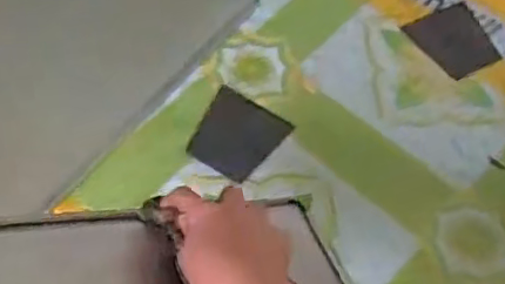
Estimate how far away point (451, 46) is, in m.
0.838
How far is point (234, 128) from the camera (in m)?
0.729
